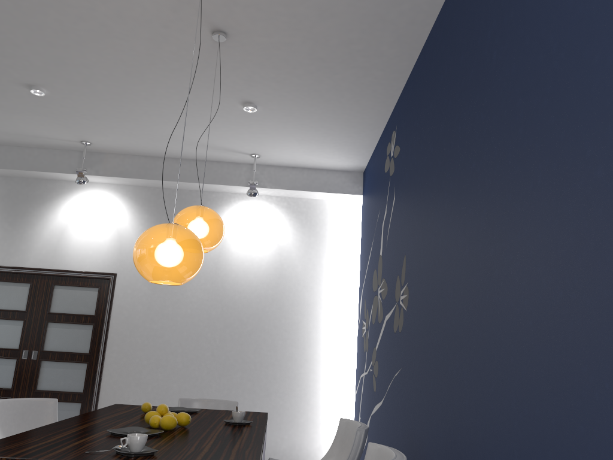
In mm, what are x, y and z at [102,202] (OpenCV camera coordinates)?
(-2585, -345, 6732)

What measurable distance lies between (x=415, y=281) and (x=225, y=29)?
2.28m

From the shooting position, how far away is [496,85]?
2455mm

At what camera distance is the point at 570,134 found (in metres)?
1.77

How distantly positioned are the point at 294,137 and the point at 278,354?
2602 millimetres

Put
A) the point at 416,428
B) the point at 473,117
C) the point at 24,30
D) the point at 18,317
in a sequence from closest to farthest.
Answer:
the point at 473,117 → the point at 416,428 → the point at 24,30 → the point at 18,317

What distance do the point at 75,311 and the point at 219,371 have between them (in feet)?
6.23

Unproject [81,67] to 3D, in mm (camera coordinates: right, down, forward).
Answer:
(-1929, -1395, 4556)

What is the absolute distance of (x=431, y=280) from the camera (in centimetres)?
331

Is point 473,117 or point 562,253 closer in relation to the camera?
point 562,253

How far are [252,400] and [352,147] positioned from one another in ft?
10.4

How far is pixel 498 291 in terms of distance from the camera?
7.45 feet

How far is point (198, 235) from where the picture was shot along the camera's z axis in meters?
3.45

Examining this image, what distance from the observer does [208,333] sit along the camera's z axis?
6436mm

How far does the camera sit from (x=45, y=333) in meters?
6.35

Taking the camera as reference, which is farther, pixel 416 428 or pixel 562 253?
pixel 416 428

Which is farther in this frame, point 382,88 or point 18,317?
point 18,317

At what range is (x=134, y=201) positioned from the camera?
6.76m

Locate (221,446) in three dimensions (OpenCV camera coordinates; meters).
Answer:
(-0.39, 0.99, 2.43)

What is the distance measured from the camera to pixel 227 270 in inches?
261

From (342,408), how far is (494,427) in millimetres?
4320

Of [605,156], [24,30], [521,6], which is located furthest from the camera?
[24,30]

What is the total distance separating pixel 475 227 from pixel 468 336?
533 millimetres
